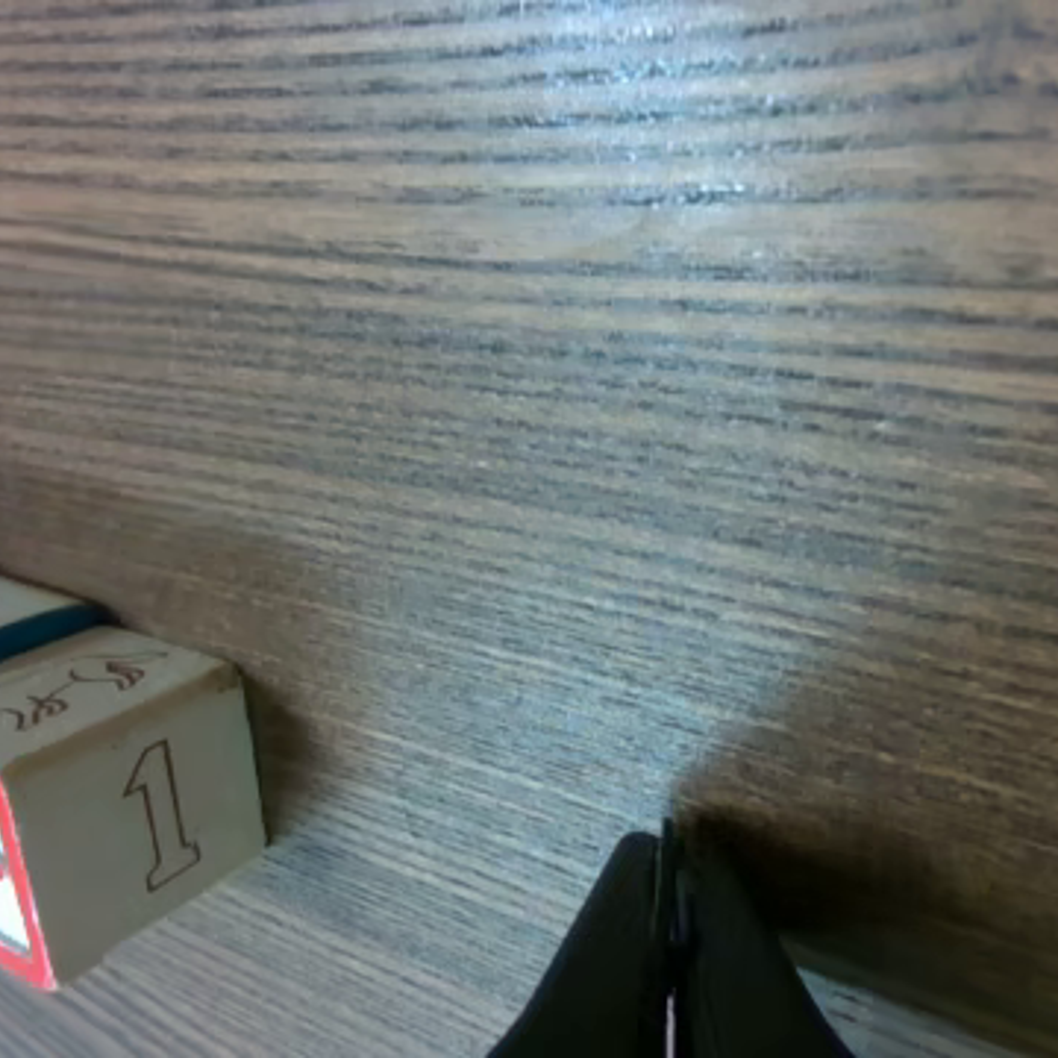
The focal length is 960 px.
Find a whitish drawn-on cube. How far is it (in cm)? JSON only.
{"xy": [69, 765], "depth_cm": 10.5}
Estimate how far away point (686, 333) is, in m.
0.082
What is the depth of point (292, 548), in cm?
11.4
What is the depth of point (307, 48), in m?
0.093
